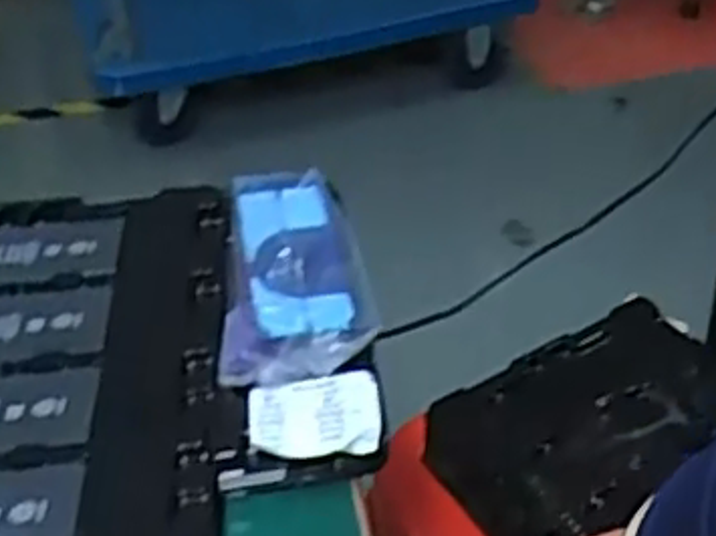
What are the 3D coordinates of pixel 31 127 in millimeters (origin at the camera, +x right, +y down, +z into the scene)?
(-628, -275, 2288)

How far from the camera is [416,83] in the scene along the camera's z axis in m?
2.262

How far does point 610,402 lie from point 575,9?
1575 mm

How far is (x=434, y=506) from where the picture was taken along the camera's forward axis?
0.861 m

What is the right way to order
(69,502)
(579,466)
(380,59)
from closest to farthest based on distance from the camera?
(69,502) < (579,466) < (380,59)

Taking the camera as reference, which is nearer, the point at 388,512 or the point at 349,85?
the point at 388,512

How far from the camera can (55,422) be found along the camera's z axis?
1.815 ft

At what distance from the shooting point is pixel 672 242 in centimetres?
110.7

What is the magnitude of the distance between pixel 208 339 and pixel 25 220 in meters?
0.159

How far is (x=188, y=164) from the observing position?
7.263 ft

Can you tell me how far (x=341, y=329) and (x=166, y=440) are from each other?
0.095 m

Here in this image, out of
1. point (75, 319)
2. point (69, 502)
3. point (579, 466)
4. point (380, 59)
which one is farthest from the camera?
point (380, 59)

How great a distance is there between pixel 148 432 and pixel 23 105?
6.390ft

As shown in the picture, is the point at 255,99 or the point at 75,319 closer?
the point at 75,319

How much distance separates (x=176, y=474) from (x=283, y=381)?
0.069 metres

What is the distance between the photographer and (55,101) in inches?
90.34

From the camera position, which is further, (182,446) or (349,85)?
(349,85)

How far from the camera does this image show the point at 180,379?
0.572m

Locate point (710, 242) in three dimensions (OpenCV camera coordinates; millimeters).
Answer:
(355, -25, 1111)

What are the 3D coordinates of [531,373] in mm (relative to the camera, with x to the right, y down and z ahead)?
(134, 82, 873)

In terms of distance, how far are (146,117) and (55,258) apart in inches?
61.13

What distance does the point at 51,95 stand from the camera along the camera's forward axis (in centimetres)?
231.7

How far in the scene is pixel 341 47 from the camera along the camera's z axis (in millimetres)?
2020
